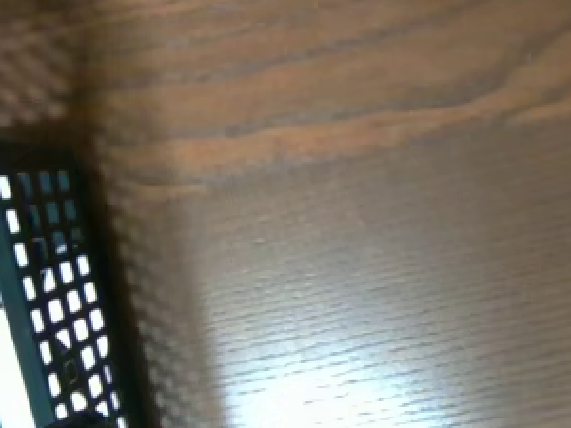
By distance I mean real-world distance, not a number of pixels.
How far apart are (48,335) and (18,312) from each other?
0.84 inches

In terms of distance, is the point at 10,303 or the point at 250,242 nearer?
the point at 10,303

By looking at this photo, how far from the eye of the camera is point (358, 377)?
0.288 m

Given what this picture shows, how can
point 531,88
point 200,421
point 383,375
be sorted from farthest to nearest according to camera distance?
point 200,421
point 383,375
point 531,88

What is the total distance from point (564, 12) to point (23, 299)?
0.236m

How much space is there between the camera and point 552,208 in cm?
26.0

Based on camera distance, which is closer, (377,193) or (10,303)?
(10,303)

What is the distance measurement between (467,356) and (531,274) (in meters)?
0.049

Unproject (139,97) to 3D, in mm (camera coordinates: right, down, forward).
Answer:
(-62, -51, 294)

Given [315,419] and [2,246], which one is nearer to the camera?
[2,246]

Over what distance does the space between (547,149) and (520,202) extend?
0.026 meters

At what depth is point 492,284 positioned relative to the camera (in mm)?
270

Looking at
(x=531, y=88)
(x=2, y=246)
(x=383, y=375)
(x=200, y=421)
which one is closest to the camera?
(x=2, y=246)

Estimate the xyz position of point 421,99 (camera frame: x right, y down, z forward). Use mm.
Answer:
(60, -50, 267)

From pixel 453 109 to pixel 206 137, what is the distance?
0.111 metres

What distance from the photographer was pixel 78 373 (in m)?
0.259

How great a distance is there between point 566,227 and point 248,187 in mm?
145

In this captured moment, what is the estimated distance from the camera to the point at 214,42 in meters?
0.284

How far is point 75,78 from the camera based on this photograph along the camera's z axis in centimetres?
29.9

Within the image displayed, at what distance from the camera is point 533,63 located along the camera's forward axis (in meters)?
0.255

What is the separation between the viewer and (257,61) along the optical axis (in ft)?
0.921

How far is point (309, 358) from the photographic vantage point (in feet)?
0.959

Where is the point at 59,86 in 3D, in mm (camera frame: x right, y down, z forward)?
(-98, -56, 301)
